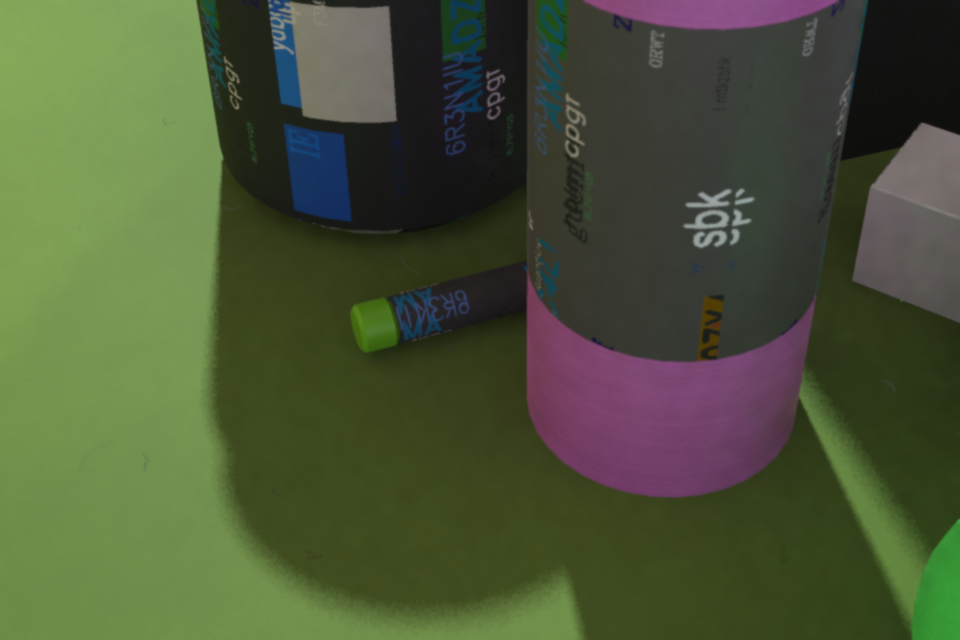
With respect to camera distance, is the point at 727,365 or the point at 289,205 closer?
the point at 727,365

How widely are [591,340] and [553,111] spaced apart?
0.050 m

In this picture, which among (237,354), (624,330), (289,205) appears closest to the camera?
(624,330)

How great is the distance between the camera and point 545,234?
0.305 metres

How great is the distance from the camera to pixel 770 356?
312 mm

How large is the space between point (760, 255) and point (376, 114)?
0.367 feet

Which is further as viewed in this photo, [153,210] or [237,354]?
[153,210]

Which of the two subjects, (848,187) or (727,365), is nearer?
(727,365)

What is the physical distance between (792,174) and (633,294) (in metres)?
0.037

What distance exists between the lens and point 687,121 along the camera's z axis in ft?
0.873

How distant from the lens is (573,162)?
0.284 metres

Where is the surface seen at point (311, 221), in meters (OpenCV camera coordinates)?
(-0.042, -0.024, 0.391)

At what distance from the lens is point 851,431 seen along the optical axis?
345mm

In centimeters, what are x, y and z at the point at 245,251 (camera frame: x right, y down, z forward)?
(-5.8, -1.7, 39.3)

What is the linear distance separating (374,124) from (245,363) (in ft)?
0.206

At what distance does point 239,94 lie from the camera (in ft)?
1.238

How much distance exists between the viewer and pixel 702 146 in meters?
0.269

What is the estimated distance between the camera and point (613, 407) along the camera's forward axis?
0.318 m

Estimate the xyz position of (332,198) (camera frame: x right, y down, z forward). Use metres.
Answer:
(-0.036, -0.029, 0.383)

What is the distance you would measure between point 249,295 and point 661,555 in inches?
4.82

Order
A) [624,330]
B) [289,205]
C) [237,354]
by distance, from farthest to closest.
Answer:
[289,205], [237,354], [624,330]

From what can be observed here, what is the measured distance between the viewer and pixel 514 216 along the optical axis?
0.401 metres

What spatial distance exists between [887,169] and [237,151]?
0.517ft
